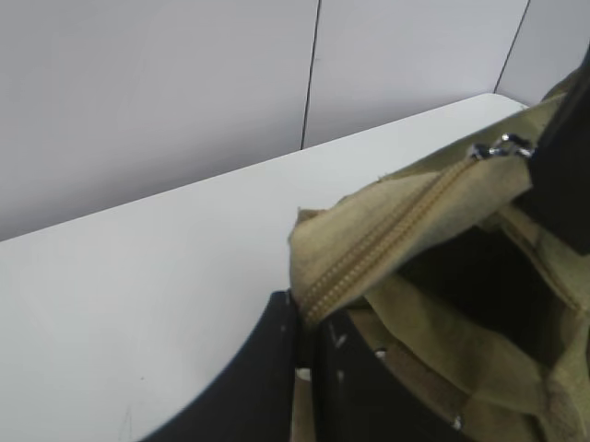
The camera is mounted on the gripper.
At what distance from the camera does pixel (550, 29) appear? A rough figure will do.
Approximately 0.75 m.
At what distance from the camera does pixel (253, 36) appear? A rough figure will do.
Approximately 0.48 m.
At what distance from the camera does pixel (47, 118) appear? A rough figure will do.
Approximately 0.40 m.
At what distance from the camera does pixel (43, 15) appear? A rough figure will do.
Approximately 0.35 m.
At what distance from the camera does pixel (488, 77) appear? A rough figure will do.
Approximately 0.82 m.
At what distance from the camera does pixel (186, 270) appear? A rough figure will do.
Approximately 0.38 m.
